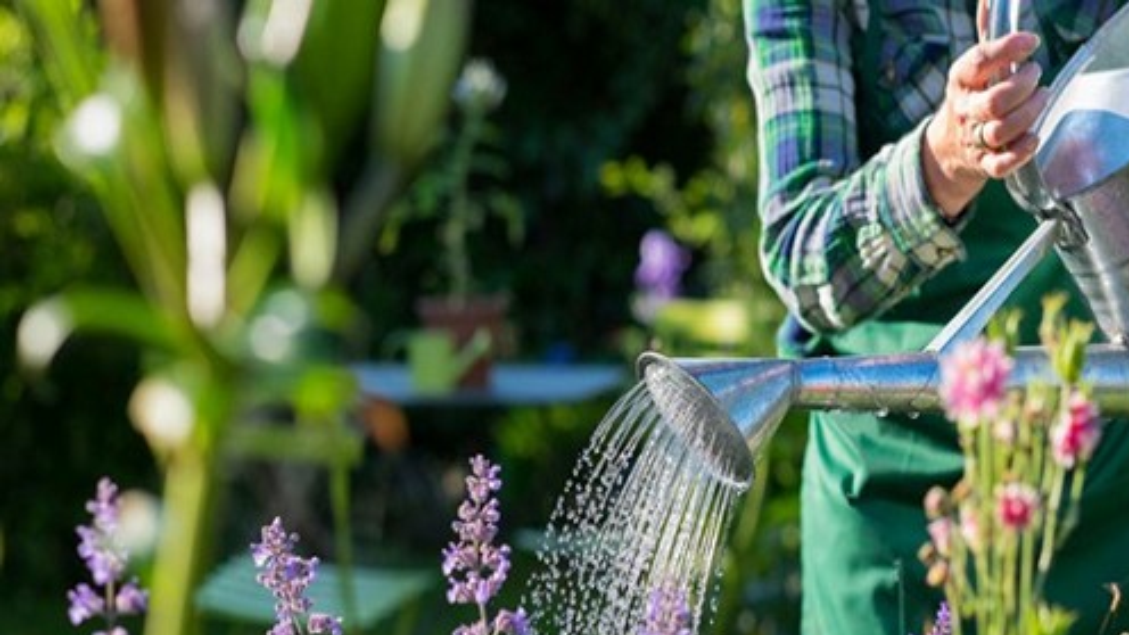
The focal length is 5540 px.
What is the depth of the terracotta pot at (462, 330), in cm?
955.6
